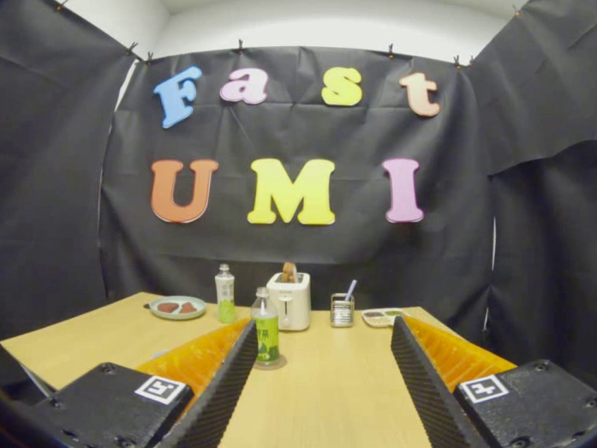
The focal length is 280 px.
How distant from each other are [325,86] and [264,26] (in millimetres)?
654

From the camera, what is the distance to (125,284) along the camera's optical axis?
105.3cm

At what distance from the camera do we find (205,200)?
107.8 cm

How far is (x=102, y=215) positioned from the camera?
3.465 feet

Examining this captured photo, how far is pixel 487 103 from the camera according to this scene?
36.46 inches

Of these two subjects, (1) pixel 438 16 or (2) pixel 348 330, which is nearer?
(2) pixel 348 330

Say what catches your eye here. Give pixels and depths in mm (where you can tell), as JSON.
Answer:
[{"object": "small clear cup", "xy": [341, 310]}, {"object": "coaster", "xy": [273, 366], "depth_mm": 537}, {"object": "round plate", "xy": [177, 307], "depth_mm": 850}, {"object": "light wooden table", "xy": [337, 401], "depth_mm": 391}, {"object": "white toaster", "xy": [290, 301], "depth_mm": 765}, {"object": "shallow dish", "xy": [382, 317], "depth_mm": 831}]

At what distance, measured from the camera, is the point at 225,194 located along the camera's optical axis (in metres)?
1.080

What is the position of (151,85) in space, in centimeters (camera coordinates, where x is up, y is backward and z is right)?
(82.5, -113.8, -82.2)

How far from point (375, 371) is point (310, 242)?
64.0 cm

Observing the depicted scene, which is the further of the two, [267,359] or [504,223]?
[504,223]

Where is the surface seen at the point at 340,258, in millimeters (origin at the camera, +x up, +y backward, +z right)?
(-153, -1051, 160)

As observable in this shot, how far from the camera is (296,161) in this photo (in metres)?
1.092

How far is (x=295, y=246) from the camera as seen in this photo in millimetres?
1060

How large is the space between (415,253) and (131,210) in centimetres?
123.9

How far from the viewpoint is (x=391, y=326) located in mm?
772

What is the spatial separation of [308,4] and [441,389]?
6.435ft

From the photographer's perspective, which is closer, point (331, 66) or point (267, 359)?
point (267, 359)
